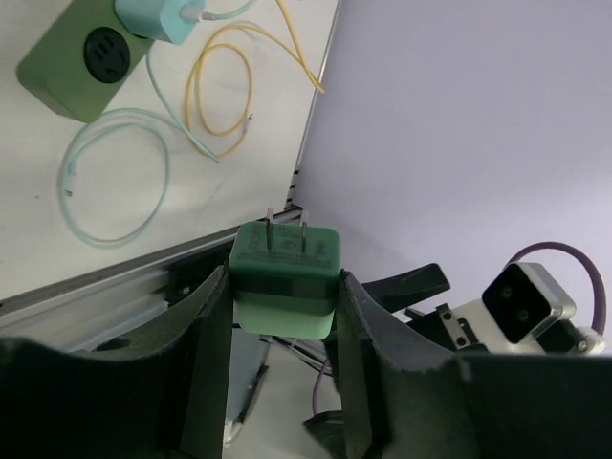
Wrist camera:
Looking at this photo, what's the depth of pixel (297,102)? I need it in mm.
approx. 615 millimetres
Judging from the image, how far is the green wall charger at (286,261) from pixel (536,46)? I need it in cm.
approx. 64.8 centimetres
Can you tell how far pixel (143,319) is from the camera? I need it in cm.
approx. 44.6 centimetres
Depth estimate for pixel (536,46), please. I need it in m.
approx. 0.576 metres
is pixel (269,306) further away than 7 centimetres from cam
yes
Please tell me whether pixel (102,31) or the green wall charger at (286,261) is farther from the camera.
pixel (102,31)
